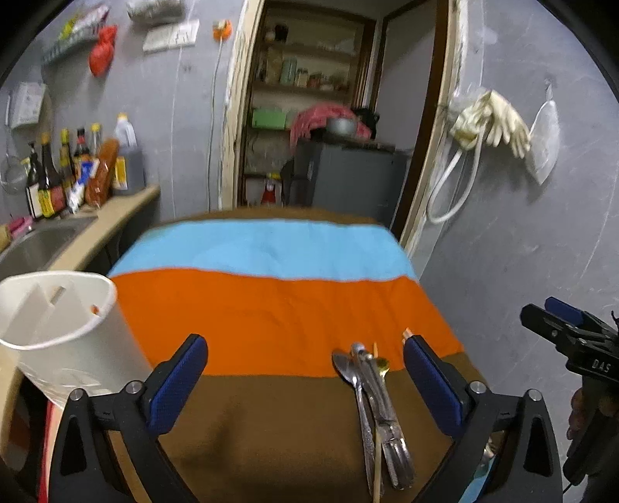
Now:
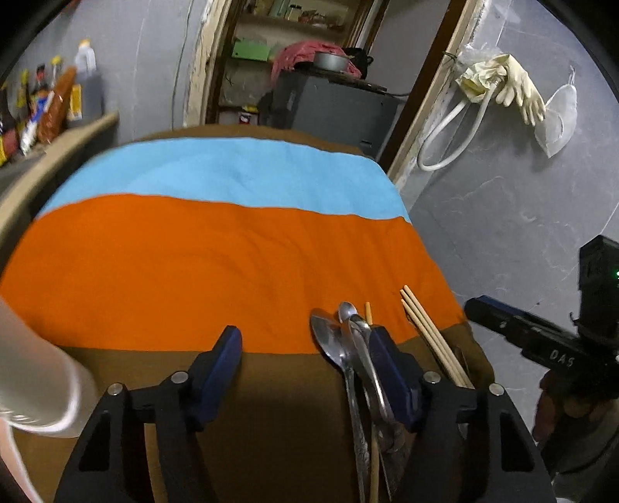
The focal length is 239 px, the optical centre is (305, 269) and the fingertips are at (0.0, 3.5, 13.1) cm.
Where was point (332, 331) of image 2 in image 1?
[348, 362]
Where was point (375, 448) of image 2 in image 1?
[378, 439]
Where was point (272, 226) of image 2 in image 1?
[302, 293]
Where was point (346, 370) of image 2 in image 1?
[356, 386]
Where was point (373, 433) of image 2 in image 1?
[376, 428]
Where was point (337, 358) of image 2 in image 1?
[350, 379]
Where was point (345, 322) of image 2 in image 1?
[355, 356]
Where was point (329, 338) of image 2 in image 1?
[346, 367]
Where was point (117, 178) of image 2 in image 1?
[179, 254]
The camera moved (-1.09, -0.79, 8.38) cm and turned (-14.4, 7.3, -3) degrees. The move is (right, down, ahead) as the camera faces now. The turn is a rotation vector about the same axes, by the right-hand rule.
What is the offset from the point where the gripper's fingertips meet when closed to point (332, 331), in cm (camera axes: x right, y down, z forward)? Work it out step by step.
Match in image 1: (348, 362)
Lens distortion: too large to triangulate
Estimated depth: about 16.3 cm
Right of the camera = (x - centre x) * depth / focal length = (332 - 305) * 16.3 / 239 = 1.8 cm
Down from the camera = (y - centre y) * depth / focal length = (331 - 269) * 16.3 / 239 = 4.2 cm
Offset = (right, down, depth) - fingertips = (1.8, 4.2, 16.3) - (0.0, 3.5, 13.1) = (1.8, 0.7, 3.2) cm
Between the fingers? no
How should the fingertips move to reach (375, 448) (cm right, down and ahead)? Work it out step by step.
Match in image 1: (378, 439)
Lens distortion: large, but it has little effect on this depth
Without the rotation = (378, 439) rotated by (14.4, -7.3, 3) degrees = (333, 360)
Shift in y = 360 - 448 = -88 px
Pixels from centre = 360 - 269 = 91 px
Depth = (focal length * move down - pixels from centre * move ahead) / shift = (239 * (-0.79) - 91 * 8.38) / (-88) = (-188.81 - 762.58) / (-88) = -951.39 / (-88) = 10.8 cm
Right of the camera: about 4.2 cm
Down from the camera: about 10.7 cm
Offset = (right, down, depth) - fingertips = (4.2, 10.7, 10.8) - (0.0, 3.5, 13.1) = (4.2, 7.2, -2.3) cm
Between the fingers? no
